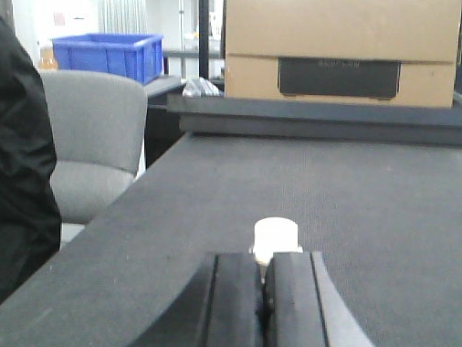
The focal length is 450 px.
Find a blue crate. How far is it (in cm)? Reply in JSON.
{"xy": [109, 54], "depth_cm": 162.3}
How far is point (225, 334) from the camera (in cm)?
7.9
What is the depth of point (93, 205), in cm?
123.7
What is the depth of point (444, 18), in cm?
100.6
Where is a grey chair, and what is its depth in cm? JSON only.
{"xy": [93, 137], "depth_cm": 132.6}
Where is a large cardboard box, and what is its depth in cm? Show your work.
Location: (339, 46)
Edge pixels: (226, 42), (457, 51)
Span in the image = √((457 - 226)² + (51 - 42)²) = 231 px
Physical span ≈ 53.1 cm
Distance = focal length × physical span / span in the image = 450 × 53.1 / 231 = 103.4 cm
